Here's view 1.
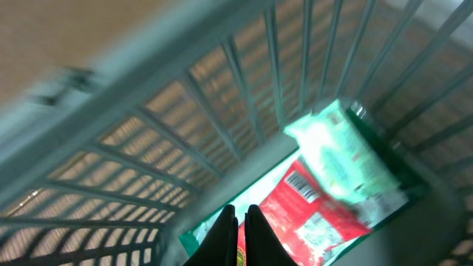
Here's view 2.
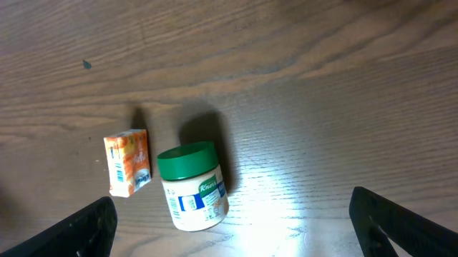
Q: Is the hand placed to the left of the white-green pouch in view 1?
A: Yes
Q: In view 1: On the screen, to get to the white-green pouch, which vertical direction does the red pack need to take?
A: up
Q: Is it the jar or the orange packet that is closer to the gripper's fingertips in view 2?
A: jar
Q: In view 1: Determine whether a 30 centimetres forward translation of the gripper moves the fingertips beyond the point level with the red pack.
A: Yes
